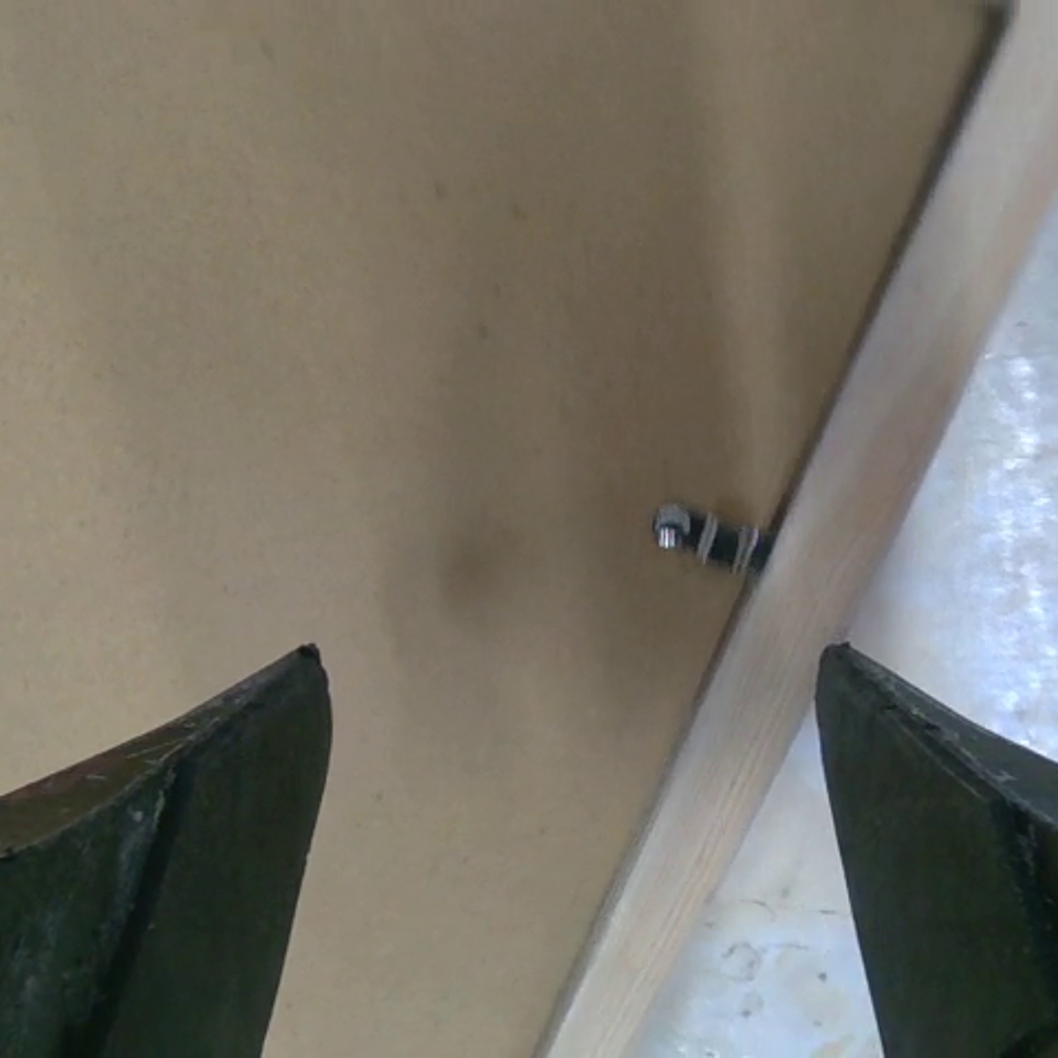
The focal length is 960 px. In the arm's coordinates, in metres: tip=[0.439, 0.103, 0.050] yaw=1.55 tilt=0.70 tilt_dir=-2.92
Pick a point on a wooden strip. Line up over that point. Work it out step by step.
Wooden strip: pixel (964, 254)
Going straight down, the gripper lands at: (605, 616)
Offset right in the image ≈ 0.058 m
Offset up in the image ≈ 0.064 m
Image right, in the arm's axes = (cos(yaw), sin(yaw)) = (cos(1.55), sin(1.55)) = (0.021, 1.000)
Image up, in the arm's axes = (-sin(yaw), cos(yaw)) = (-1.000, 0.021)
Move = offset right · image right + offset up · image up = 0.058 · (0.021, 1.000) + 0.064 · (-1.000, 0.021) = (-0.063, 0.059) m
Goal = tip + move = (0.439, 0.103) + (-0.063, 0.059) = (0.376, 0.162) m
Distance to move = √((-0.063)² + 0.059²) = 0.086 m
Lined up already (within 0.02 m)? 0.086 ≥ 0.02, so no
